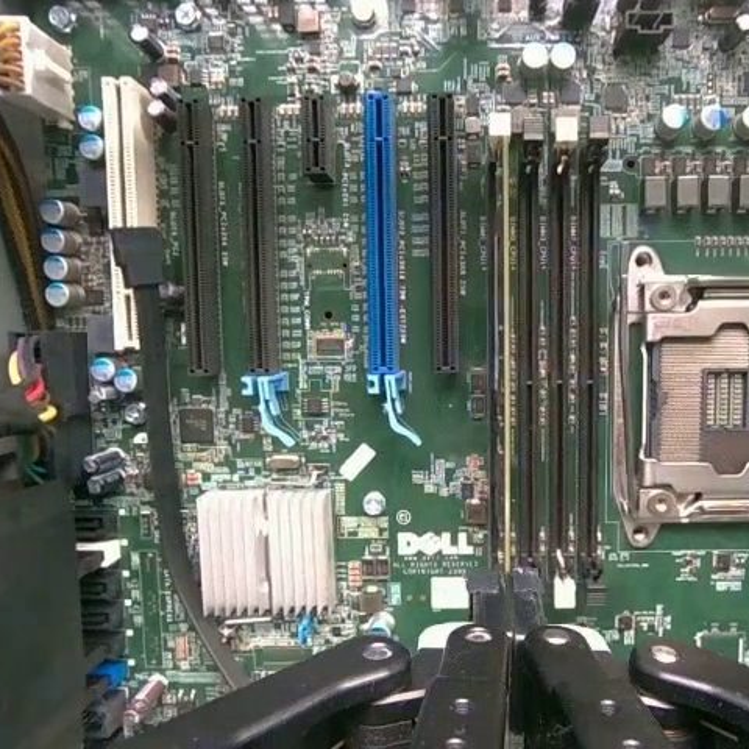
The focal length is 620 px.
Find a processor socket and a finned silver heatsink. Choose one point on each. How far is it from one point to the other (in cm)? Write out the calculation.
Processor socket: pixel (723, 383), depth ≈ 21.0 cm
Finned silver heatsink: pixel (266, 539), depth ≈ 21.0 cm
Gap in the image plane ≈ 16.5 cm
Depth gap = 21.0 − 21.0 = 0.0 cm
Total distance = √(gap in the image plane² + depth gap²) = √(16.5² + 0.0²) = 16.5 cm
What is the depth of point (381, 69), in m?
0.204
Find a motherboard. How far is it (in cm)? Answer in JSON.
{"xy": [512, 311], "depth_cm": 20.7}
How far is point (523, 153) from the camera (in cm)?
19.3
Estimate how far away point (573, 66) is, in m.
0.202
